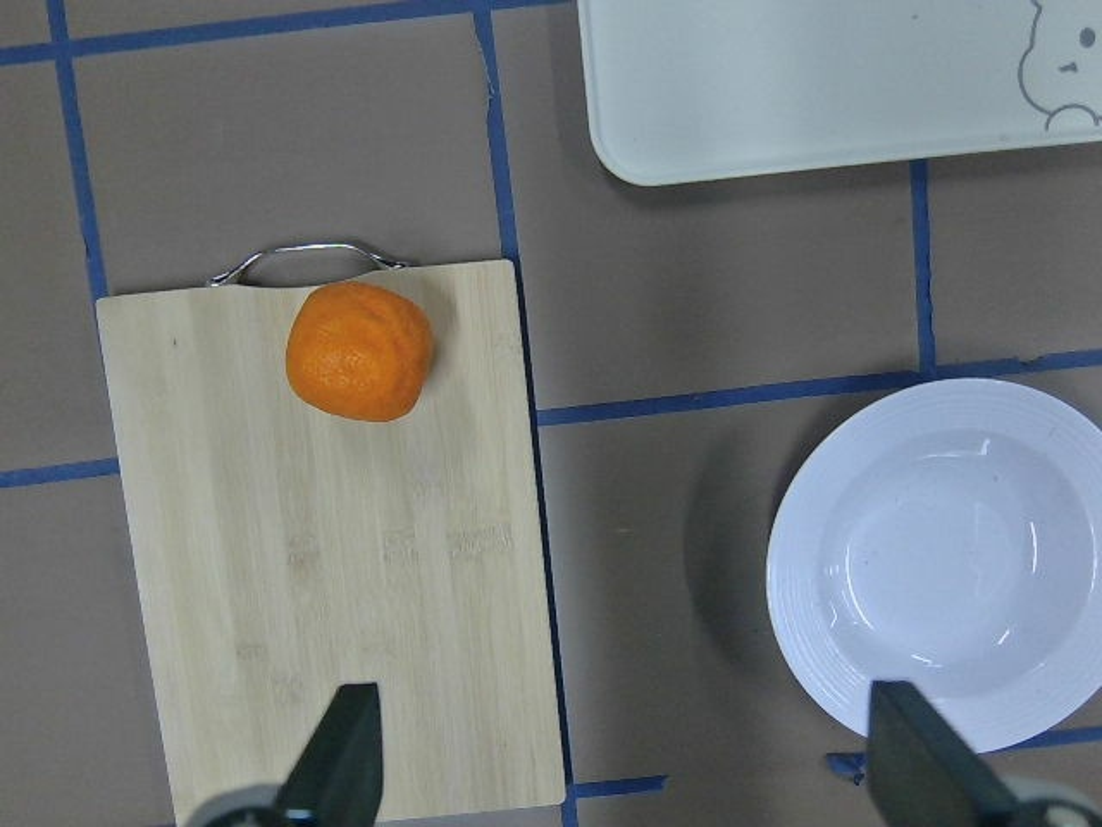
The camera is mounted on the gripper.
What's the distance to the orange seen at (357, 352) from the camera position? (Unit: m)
0.392
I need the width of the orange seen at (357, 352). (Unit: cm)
7.1
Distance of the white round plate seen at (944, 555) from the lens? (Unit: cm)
48.2
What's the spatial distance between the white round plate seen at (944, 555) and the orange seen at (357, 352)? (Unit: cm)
36.4
